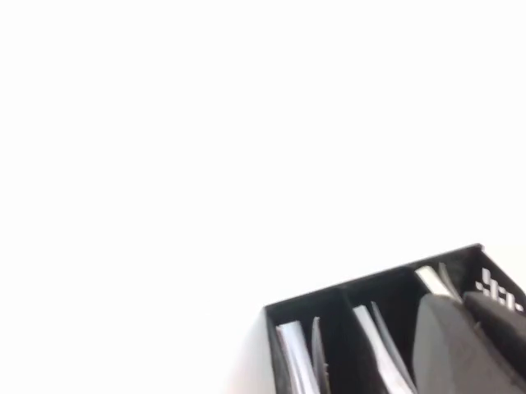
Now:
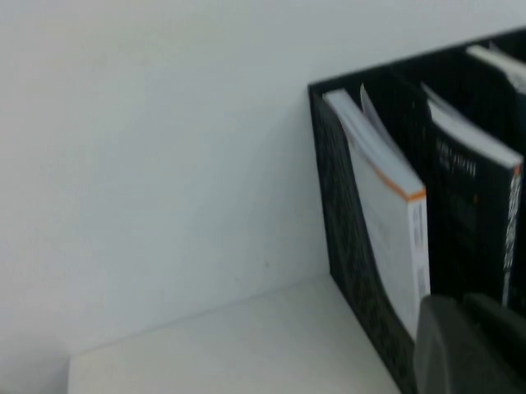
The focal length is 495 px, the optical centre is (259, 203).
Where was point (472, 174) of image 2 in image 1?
out of view
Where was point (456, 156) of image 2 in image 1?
out of view
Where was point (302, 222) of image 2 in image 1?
out of view
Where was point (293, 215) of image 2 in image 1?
out of view
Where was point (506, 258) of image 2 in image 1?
out of view
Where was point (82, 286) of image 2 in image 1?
out of view
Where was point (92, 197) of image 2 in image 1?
out of view
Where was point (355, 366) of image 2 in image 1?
out of view
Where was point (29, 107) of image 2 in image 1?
out of view
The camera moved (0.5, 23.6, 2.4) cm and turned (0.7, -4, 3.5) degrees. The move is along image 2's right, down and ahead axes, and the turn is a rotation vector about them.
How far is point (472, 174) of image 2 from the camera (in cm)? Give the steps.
Same point in image 1: out of view, so can't triangulate
Depth by eye ≈ 40.6 cm
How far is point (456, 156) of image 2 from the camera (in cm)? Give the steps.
Same point in image 1: out of view, so can't triangulate
Depth by eye ≈ 42.0 cm
